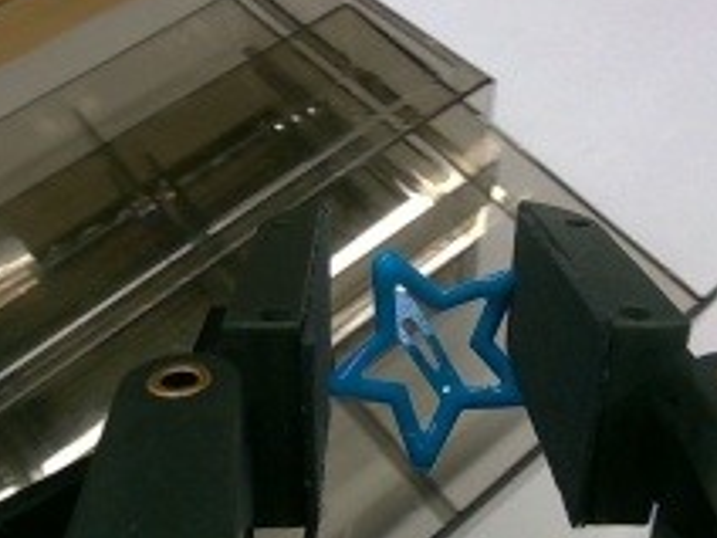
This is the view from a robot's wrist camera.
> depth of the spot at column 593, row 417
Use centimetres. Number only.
8.2
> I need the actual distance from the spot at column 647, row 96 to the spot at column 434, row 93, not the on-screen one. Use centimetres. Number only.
17.6
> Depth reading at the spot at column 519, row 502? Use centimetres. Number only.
23.9
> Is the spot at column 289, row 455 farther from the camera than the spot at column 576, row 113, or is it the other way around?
spot at column 576, row 113
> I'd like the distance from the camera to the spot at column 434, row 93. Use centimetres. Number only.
20.1
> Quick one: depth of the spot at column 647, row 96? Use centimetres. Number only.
33.5
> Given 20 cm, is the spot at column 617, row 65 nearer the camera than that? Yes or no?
No.
